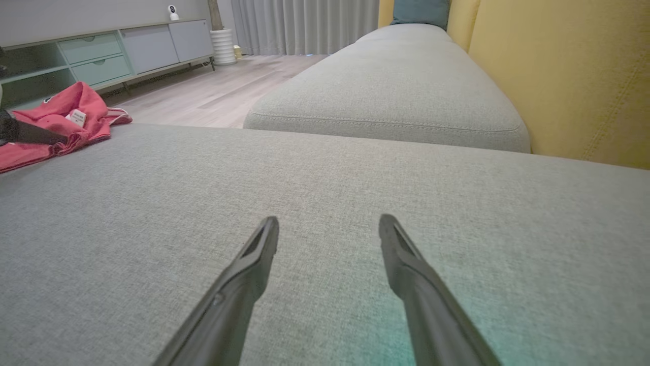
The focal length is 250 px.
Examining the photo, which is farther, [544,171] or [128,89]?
[128,89]

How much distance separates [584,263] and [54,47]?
2.530 metres

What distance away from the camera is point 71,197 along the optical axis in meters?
0.209

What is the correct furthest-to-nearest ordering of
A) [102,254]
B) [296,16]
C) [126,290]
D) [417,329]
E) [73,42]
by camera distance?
[296,16]
[73,42]
[102,254]
[126,290]
[417,329]

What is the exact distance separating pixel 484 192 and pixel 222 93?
2202 millimetres

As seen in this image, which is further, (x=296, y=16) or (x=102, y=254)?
(x=296, y=16)

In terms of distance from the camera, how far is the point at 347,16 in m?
3.057

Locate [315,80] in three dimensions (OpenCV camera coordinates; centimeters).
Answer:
(-2.4, -28.8, 58.3)

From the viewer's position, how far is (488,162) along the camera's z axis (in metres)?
0.225

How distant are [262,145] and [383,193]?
15.7 cm

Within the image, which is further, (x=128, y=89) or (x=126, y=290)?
(x=128, y=89)

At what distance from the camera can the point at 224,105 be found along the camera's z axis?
5.589ft

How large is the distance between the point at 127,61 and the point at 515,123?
259.7 cm

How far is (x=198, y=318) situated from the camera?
63mm

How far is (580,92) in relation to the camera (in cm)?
34.1

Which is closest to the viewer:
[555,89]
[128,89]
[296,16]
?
[555,89]

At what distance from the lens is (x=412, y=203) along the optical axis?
175mm

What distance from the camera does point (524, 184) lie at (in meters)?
0.193

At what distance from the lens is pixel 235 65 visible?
3.030 m

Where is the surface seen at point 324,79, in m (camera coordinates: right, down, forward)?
(-0.001, -0.290, 0.578)

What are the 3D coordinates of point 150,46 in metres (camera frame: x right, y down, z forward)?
(-1.480, -1.338, 2.051)

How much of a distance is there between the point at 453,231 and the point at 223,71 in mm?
3201

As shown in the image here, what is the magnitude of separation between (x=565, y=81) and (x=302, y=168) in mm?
451
